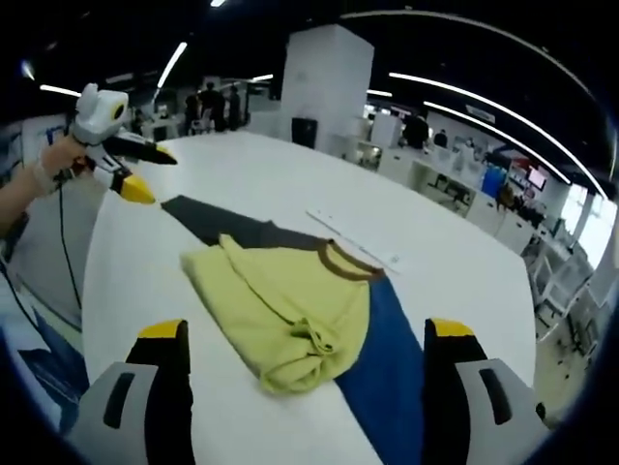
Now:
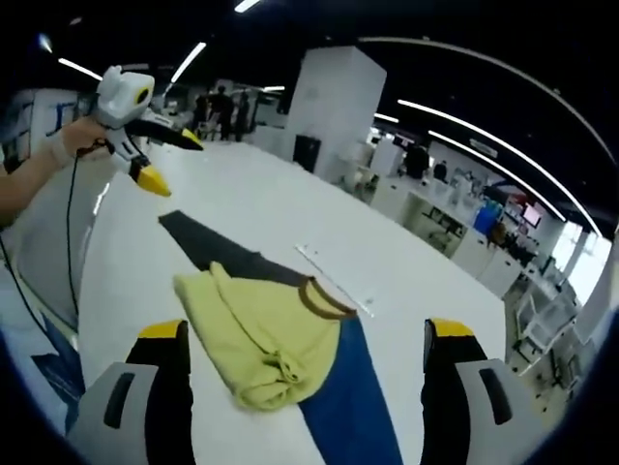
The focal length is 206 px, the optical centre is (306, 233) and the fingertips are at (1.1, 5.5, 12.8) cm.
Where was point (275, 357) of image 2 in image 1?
[303, 326]
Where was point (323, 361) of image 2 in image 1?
[357, 328]
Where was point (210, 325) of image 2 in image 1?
[224, 301]
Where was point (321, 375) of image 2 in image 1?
[356, 344]
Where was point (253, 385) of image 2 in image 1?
[281, 362]
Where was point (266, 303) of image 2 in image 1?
[285, 270]
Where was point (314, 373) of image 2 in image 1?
[349, 342]
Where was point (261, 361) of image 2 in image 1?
[287, 334]
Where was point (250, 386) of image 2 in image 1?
[278, 364]
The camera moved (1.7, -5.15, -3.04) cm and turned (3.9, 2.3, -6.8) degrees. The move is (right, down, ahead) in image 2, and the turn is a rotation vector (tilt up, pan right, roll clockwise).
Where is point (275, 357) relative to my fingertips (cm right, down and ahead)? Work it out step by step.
Same point in image 1: (303, 326)
Lens distortion: too large to triangulate
Depth by eye ~ 25.3 cm
Right of the camera ~ -4.4 cm
Down from the camera ~ 17.8 cm
Offset = (right, down, depth) - fingertips = (-4.4, 17.8, 25.3) - (1.1, 5.5, 12.8) = (-5.5, 12.3, 12.5) cm
If I closed now, would that point be between the fingertips? no
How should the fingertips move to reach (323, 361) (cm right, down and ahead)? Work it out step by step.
Same point in image 1: (357, 328)
Lens distortion: too large to triangulate
Depth by eye ~ 28.4 cm
Right of the camera ~ 2.8 cm
Down from the camera ~ 20.7 cm
Offset = (right, down, depth) - fingertips = (2.8, 20.7, 28.4) - (1.1, 5.5, 12.8) = (1.7, 15.2, 15.6) cm
If I closed now, would that point be between the fingertips? no
